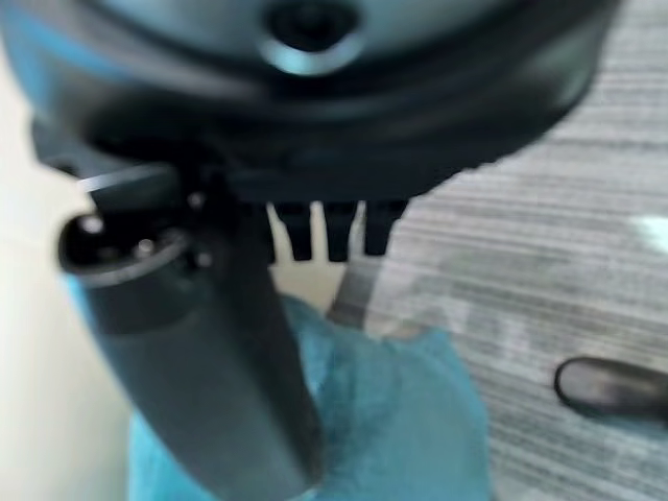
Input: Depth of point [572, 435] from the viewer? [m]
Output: 0.354 m.
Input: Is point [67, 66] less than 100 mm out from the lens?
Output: Yes.
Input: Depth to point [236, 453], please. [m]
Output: 0.098 m.
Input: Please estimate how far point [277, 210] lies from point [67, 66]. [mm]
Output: 60 mm.
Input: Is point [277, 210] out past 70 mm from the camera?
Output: Yes.
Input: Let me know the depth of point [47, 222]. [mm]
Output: 158 mm.
